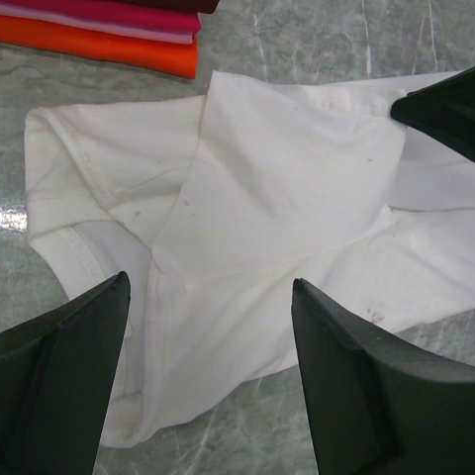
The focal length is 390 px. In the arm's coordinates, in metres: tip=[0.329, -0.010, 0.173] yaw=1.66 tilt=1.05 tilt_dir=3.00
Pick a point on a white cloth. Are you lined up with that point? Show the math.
White cloth: pixel (225, 195)
Spot straight below the gripper: (142, 286)
Offset right in the picture ~ 0.063 m
Offset up in the picture ~ 0.075 m
Picture right, in the arm's axes = (cos(yaw), sin(yaw)) = (cos(1.66), sin(1.66)) = (-0.089, 0.996)
Picture up, in the arm's axes = (-sin(yaw), cos(yaw)) = (-0.996, -0.089)
Move = offset right * picture right + offset up * picture up = 0.063 * (-0.089, 0.996) + 0.075 * (-0.996, -0.089) = (-0.080, 0.056) m
Goal = tip + move = (0.329, -0.010) + (-0.080, 0.056) = (0.249, 0.046) m
Distance to move = sqrt((-0.080)**2 + 0.056**2) = 0.098 m
Lined up (within 0.02 m)? 0.098 >= 0.02, so no
